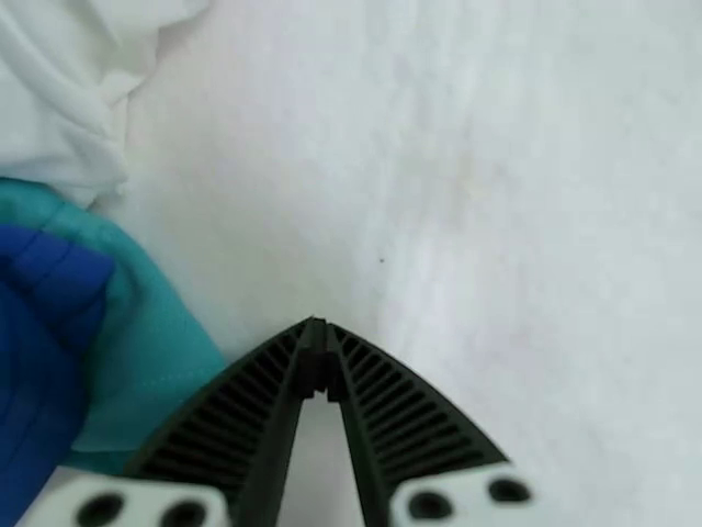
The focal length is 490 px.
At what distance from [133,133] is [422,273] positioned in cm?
9.4

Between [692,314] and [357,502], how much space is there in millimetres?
98

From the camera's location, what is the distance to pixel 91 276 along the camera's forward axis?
131mm

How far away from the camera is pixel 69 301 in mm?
127

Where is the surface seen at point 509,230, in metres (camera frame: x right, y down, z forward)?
(0.040, -0.008, 0.126)

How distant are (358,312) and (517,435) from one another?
0.052 meters

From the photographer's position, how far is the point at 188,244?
0.144 m

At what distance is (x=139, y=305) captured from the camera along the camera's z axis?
0.138 m

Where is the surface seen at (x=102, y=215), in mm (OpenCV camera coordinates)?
(-75, -14, 150)

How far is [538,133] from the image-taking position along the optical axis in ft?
0.404

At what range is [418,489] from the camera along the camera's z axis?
0.074 meters

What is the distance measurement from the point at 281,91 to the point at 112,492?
104mm

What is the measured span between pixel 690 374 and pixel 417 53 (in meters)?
0.104

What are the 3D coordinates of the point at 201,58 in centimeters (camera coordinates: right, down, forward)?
(-4.2, -5.8, 14.1)

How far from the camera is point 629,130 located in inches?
4.68

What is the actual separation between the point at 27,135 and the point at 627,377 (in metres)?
0.154

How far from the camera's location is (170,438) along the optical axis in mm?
88

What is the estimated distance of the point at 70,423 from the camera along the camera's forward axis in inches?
5.39
